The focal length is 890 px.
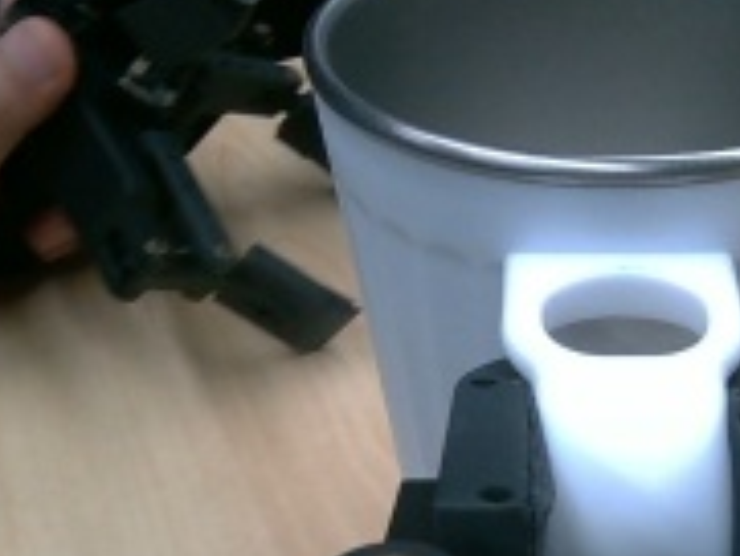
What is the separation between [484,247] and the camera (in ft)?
0.348

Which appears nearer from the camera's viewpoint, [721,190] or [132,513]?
[721,190]

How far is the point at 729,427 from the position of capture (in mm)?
77

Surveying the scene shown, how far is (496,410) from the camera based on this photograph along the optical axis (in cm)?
8.2

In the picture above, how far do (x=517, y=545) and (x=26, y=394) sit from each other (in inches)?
10.42

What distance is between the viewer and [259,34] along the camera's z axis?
352mm

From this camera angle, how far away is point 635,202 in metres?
0.094

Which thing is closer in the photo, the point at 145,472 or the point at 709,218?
the point at 709,218

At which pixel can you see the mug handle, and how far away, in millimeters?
(639,488), 77 millimeters

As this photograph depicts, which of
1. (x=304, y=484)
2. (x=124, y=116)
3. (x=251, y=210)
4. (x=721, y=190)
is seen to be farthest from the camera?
(x=251, y=210)

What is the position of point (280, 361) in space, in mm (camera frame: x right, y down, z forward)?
(-28, 28, 301)

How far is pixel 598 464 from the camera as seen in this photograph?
78mm

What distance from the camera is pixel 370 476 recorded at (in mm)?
258

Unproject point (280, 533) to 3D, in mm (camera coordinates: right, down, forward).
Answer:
(-24, 70, 247)

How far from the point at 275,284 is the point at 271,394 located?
0.036 meters

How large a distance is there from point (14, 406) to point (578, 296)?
9.67 inches

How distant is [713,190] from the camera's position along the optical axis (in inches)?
3.63
